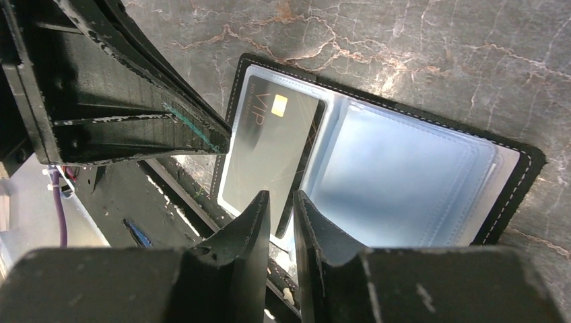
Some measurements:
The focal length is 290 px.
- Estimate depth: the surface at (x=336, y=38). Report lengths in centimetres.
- About 14.8 centimetres from the camera.
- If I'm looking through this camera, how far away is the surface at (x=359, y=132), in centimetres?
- 13.7 centimetres or so.
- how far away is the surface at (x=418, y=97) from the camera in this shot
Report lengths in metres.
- Around 0.129 metres.
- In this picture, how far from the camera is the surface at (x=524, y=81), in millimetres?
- Close to 108 millimetres.
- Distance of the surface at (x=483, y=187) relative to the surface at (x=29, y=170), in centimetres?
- About 59.3 centimetres apart.
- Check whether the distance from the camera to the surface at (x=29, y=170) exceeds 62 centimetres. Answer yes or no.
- no
